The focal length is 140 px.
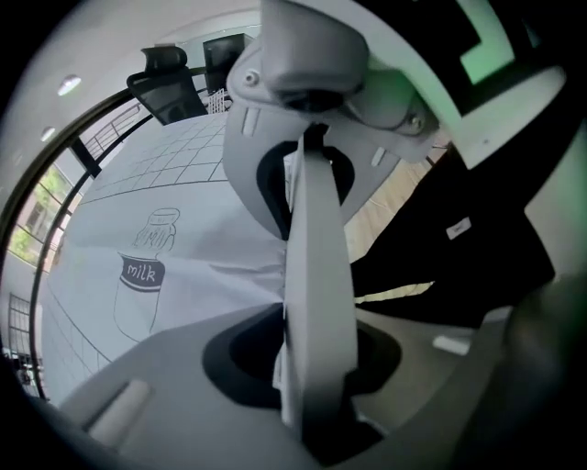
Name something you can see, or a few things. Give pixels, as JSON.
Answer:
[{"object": "tucked-in chair", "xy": [169, 94]}]

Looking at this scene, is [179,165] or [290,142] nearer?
[290,142]

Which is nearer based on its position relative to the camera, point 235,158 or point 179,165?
point 235,158

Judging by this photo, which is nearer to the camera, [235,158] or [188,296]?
[235,158]

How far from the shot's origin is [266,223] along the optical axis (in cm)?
11.1

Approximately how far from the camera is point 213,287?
113 mm

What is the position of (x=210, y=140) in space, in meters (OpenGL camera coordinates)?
(-0.194, 0.211, -0.246)

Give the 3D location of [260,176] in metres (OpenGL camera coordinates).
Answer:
(-0.021, 0.035, -0.077)

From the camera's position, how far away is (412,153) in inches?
2.13

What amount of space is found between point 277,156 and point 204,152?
0.848 ft

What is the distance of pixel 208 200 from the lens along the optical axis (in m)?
0.16

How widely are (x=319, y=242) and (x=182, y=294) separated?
0.457 ft

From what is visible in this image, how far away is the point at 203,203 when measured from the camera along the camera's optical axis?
16.0 cm

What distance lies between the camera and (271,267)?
0.12m

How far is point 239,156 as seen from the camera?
0.218 ft

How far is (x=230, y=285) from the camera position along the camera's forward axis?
11.5 centimetres

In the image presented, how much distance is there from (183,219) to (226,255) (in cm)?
8.6

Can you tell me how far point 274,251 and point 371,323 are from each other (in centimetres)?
10.0
